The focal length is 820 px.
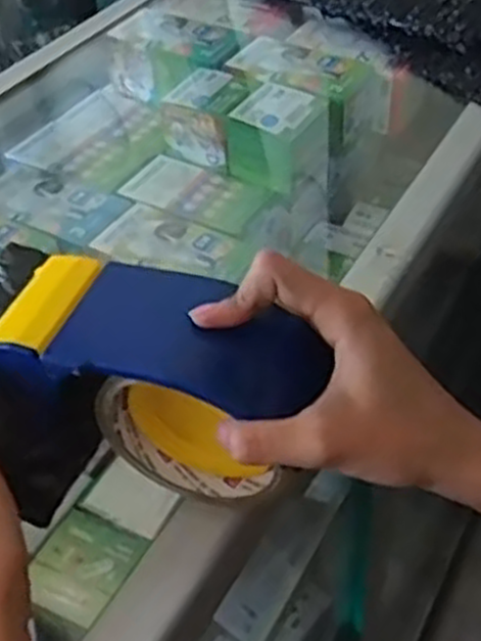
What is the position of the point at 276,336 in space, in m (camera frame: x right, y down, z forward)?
(0.015, 0.006, 0.343)

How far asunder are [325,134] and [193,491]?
35.8 cm

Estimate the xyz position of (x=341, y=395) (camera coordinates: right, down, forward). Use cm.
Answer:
(3.9, 2.8, 31.6)

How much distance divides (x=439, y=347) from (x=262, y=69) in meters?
0.596

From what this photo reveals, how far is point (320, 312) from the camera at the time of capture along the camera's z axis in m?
0.330

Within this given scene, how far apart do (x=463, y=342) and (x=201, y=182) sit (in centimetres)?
60.8

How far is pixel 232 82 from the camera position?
2.257ft

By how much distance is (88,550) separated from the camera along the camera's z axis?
0.522 metres

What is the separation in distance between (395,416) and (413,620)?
3.794ft

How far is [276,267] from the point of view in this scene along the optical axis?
327mm

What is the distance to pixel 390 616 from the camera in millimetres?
1357

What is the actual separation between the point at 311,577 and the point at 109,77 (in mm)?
530

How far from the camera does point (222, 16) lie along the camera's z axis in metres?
0.775

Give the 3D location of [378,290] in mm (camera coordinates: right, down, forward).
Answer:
(83, -18, 487)

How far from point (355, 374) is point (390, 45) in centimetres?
47.2

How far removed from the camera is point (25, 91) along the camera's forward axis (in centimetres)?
79.3

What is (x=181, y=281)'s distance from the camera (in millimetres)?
359

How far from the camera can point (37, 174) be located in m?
0.702
